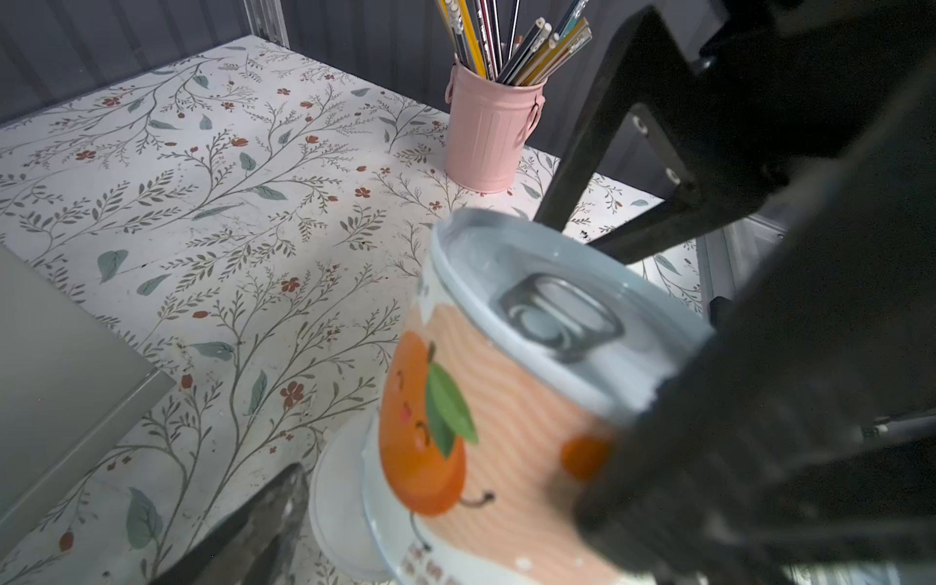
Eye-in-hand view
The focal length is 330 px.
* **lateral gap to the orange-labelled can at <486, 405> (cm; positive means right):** +0.3
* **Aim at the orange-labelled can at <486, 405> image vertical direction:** up
